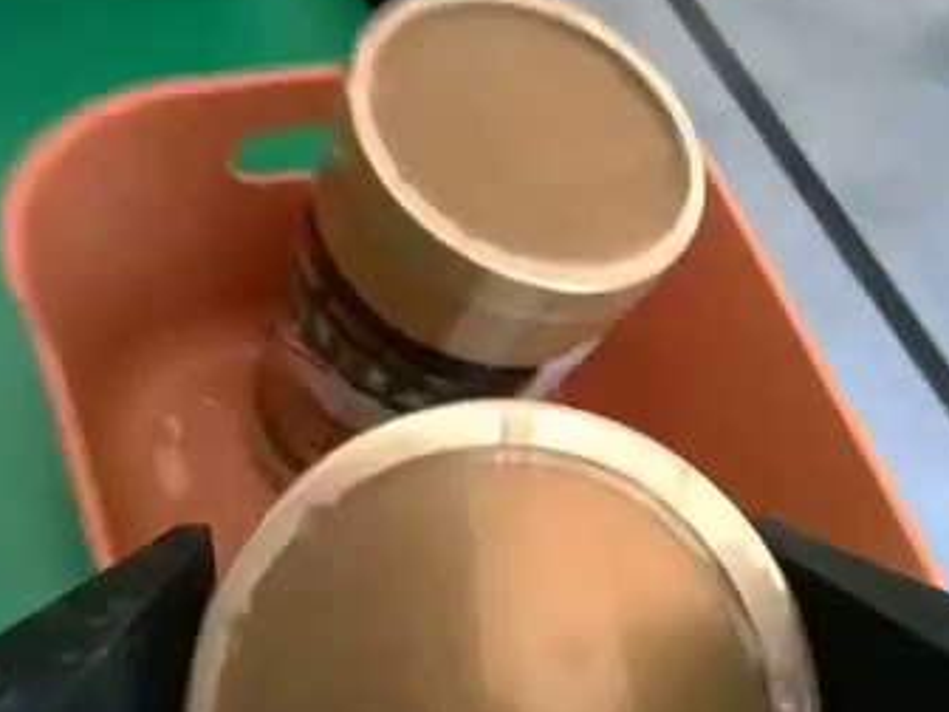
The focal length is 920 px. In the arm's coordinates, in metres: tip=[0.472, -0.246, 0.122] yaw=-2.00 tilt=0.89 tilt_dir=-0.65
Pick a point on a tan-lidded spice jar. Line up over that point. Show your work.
Tan-lidded spice jar: pixel (492, 654)
Where the gripper would land: (465, 577)
Offset right in the picture ≈ -0.006 m (measured in the arm's xy plane; from this camera angle, the point appears right of the landing spot)
Offset up in the picture ≈ -0.015 m
Picture right, in the arm's axes = (cos(yaw), sin(yaw)) = (cos(-2.00), sin(-2.00)) = (-0.416, -0.909)
Picture up, in the arm's axes = (-sin(yaw), cos(yaw)) = (0.909, -0.416)
Move = offset right × picture right + offset up × picture up = -0.006 × (-0.416, -0.909) + (-0.015) × (0.909, -0.416) = (-0.011, 0.012) m
Target = tip + move = (0.472, -0.246) + (-0.011, 0.012) = (0.461, -0.234) m
Distance to move = √((-0.011)² + 0.012²) = 0.016 m
Already lined up (within 0.02 m)? 0.016 < 0.02, so yes
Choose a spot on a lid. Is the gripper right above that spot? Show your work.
Lid: pixel (326, 617)
Where the gripper would land: (465, 577)
Offset right in the picture ≈ -0.021 m
Offset up in the picture ≈ -0.012 m
Picture right, in the arm's axes = (cos(yaw), sin(yaw)) = (cos(-2.00), sin(-2.00)) = (-0.416, -0.909)
Picture up, in the arm's axes = (-sin(yaw), cos(yaw)) = (0.909, -0.416)
Move = offset right × picture right + offset up × picture up = -0.021 × (-0.416, -0.909) + (-0.012) × (0.909, -0.416) = (-0.002, 0.024) m
Target = tip + move = (0.472, -0.246) + (-0.002, 0.024) = (0.470, -0.222) m
Distance to move = √((-0.002)² + 0.024²) = 0.024 m
Lined up (within 0.02 m)? 0.024 ≥ 0.02, so no
